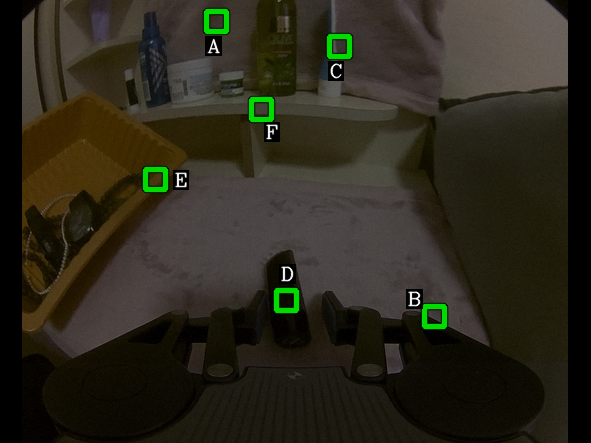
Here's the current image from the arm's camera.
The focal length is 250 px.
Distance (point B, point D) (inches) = 4.4
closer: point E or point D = point D
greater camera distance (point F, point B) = point F
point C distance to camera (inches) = 9.6
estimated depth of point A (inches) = 9.5
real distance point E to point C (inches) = 10.5
